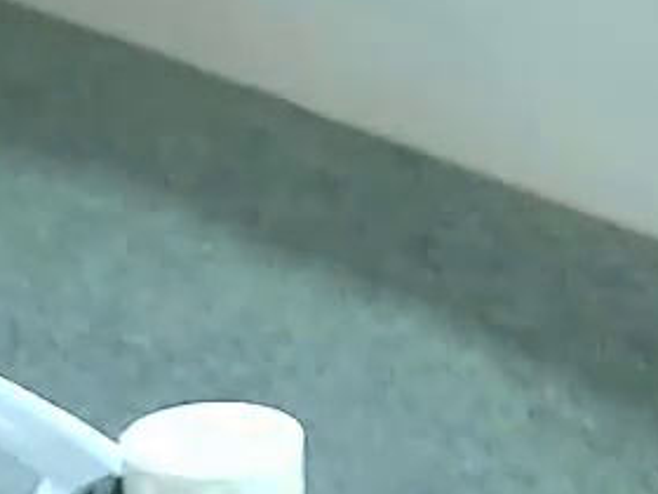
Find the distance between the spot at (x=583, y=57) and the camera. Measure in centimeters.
approximately 49.4 cm
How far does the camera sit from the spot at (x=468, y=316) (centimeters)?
approximately 48.3 cm
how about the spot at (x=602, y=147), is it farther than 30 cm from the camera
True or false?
true
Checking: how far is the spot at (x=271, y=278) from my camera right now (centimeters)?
approximately 49.7 cm
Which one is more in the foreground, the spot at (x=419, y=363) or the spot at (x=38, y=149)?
the spot at (x=419, y=363)
